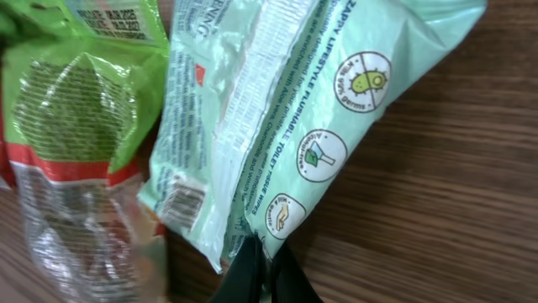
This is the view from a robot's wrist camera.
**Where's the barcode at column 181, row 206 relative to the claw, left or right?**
Left for the barcode at column 181, row 206.

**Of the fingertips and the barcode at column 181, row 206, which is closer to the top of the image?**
The barcode at column 181, row 206 is closer to the top edge than the fingertips.

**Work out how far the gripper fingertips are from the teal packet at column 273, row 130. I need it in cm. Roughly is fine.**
Roughly 5 centimetres.

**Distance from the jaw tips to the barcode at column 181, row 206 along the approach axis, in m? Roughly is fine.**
Approx. 0.01 metres.

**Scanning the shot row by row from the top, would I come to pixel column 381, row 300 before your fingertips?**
No.

